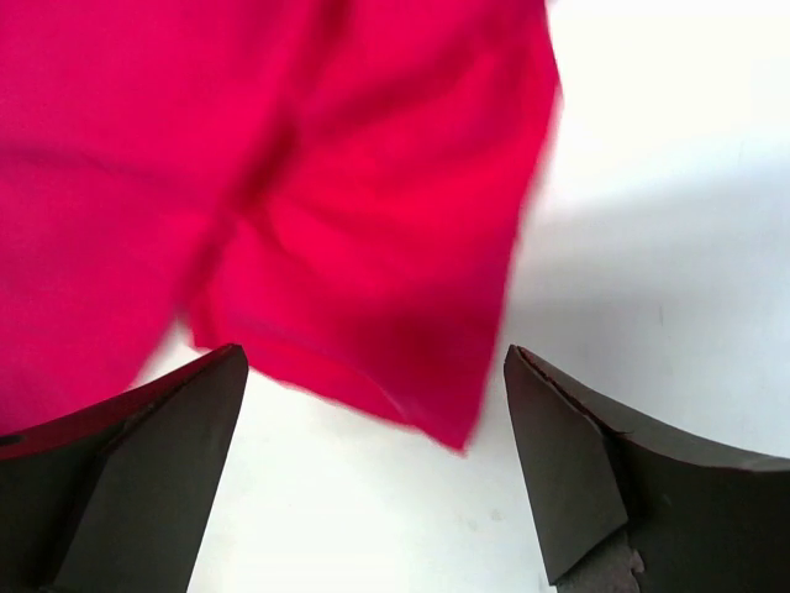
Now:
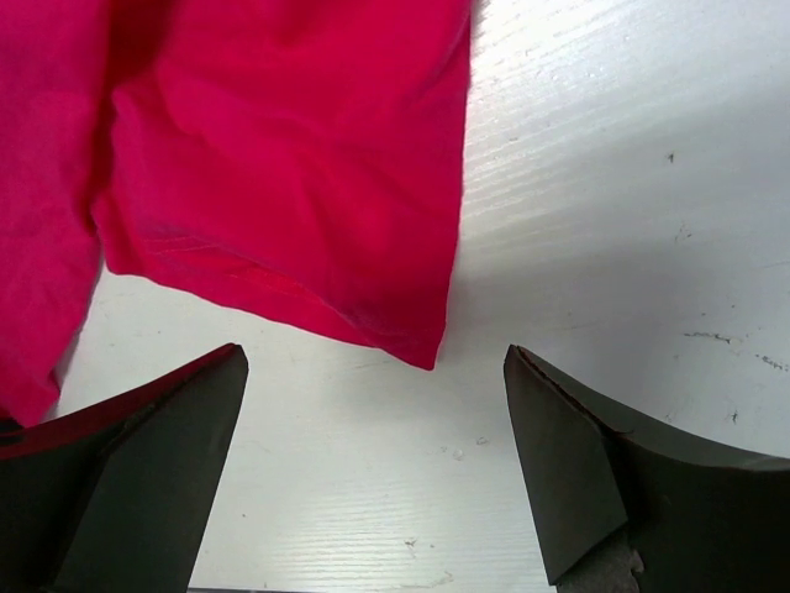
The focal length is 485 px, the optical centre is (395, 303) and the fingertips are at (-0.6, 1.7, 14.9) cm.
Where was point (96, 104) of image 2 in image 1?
[218, 224]
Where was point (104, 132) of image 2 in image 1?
[218, 247]
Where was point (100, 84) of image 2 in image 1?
[225, 208]
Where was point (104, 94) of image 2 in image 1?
[228, 218]
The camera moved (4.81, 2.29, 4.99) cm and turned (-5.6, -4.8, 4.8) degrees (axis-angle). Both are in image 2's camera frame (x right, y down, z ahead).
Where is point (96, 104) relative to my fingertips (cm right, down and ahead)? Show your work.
Match in image 1: (218, 224)
Lens distortion: small
Without the rotation = (218, 224) rotated by (5.6, 4.8, -4.8) degrees = (252, 191)
Shift in x = 252 - 96 = 156 px
Pixels from centre = 252 - 395 = -143 px
Depth = (focal length * move right - pixels from centre * move ahead) / shift = (485 * 4.81 - (-143) * 4.99) / 156 = (2332.85 - (-713.57)) / 156 = 3046.42 / 156 = 19.5 cm
Right of the camera ~ -12.2 cm
Down from the camera ~ -8.1 cm
Offset = (right, down, depth) - fingertips = (-12.2, -8.1, 19.5) - (-0.6, 1.7, 14.9) = (-11.6, -9.8, 4.6) cm
Between the fingers? no
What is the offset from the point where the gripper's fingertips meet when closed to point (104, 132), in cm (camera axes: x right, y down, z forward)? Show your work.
Match in image 1: (218, 247)
Lens distortion: small
Without the rotation = (218, 247) rotated by (5.6, 4.8, -4.8) degrees = (255, 214)
Shift in x = 255 - 104 = 151 px
Pixels from centre = 255 - 395 = -140 px
Depth = (focal length * move right - pixels from centre * move ahead) / shift = (485 * 4.81 - (-140) * 4.99) / 151 = (2332.85 - (-698.6)) / 151 = 3031.45 / 151 = 20.1 cm
Right of the camera ~ -12.2 cm
Down from the camera ~ -7.2 cm
Offset = (right, down, depth) - fingertips = (-12.2, -7.2, 20.1) - (-0.6, 1.7, 14.9) = (-11.6, -8.9, 5.2) cm
Between the fingers? no
